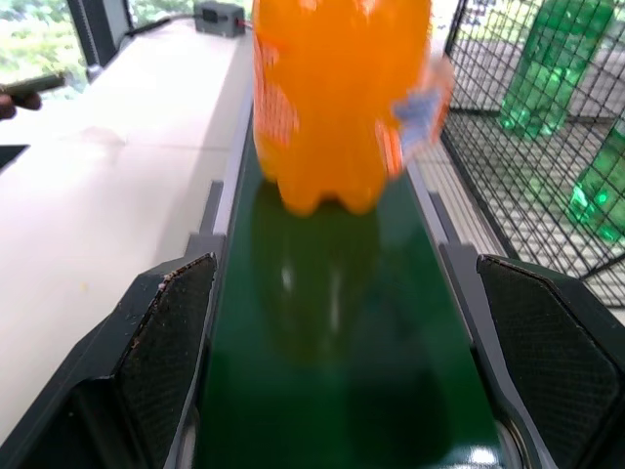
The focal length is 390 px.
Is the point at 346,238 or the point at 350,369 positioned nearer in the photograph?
the point at 350,369

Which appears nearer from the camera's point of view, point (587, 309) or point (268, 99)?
point (587, 309)

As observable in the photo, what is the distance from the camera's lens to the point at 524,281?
0.262 feet

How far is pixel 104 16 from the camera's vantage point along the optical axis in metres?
0.795

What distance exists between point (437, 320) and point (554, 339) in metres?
0.059

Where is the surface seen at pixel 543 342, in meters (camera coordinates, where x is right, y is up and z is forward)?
(0.044, -0.020, 0.073)

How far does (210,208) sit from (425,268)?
9.2cm

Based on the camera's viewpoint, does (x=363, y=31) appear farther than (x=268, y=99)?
No

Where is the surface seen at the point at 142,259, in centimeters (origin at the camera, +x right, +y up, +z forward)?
(-10.1, -1.4, 23.0)

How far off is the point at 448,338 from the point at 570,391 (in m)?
0.058

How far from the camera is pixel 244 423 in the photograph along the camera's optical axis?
0.101 metres

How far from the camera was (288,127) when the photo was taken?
0.143 meters

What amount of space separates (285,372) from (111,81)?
426 mm

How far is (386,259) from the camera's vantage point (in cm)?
14.8

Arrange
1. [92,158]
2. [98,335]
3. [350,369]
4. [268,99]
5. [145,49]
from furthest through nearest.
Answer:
[145,49] > [92,158] > [268,99] > [350,369] > [98,335]

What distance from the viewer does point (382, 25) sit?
120mm

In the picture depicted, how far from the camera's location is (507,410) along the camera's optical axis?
0.339 feet

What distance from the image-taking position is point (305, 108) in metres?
0.136

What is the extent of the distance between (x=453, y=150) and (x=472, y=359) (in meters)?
0.277

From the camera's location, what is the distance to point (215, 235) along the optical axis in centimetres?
15.2

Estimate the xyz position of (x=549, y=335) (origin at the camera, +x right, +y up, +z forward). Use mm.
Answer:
(44, -18, 71)

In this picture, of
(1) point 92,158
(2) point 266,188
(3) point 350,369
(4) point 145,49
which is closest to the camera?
(3) point 350,369
